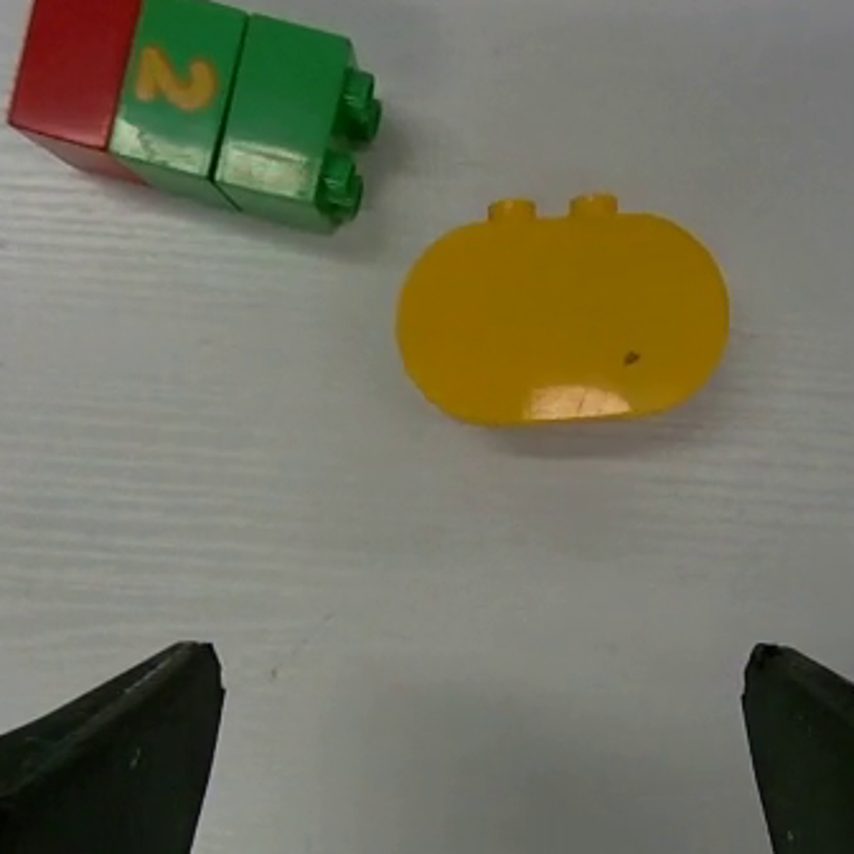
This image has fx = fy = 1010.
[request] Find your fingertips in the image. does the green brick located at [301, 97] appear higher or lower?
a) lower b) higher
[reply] b
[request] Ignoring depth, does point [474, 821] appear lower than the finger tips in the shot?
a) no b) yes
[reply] b
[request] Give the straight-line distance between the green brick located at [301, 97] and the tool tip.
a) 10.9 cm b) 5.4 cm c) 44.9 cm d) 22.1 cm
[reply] a
